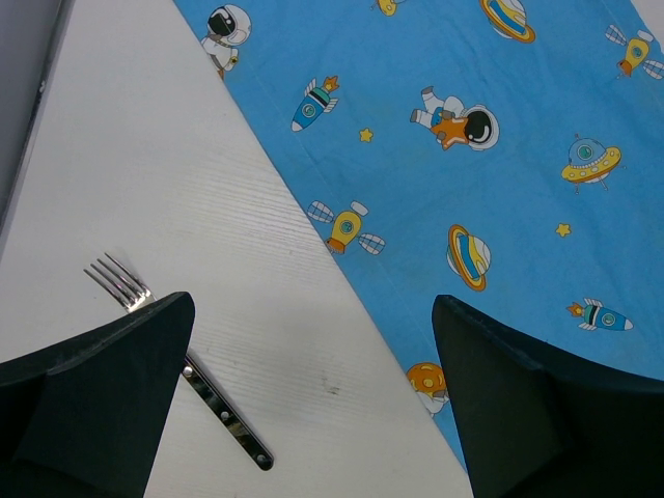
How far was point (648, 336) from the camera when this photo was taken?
35.5cm

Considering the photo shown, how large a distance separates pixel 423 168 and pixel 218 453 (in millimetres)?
291

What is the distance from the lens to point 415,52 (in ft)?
1.132

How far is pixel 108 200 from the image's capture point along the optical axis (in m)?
0.327

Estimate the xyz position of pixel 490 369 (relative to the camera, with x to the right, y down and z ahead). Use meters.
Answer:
(0.039, 0.027, 0.097)

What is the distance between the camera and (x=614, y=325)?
1.159 feet

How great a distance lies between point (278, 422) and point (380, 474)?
3.77 inches

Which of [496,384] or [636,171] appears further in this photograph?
[636,171]

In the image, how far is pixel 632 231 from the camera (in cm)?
35.7

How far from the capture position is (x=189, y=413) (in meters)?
0.326

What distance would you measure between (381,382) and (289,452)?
0.310 feet

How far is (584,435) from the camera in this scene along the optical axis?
0.061m

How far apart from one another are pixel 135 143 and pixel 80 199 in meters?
0.063

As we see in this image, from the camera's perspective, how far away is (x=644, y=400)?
50 mm

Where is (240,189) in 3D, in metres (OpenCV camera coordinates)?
(-0.072, -0.055, 0.334)

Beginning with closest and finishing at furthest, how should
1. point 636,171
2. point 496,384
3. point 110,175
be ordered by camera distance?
1. point 496,384
2. point 110,175
3. point 636,171

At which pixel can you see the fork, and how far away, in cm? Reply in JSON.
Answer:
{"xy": [223, 411], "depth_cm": 31.9}

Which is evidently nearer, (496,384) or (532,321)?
(496,384)
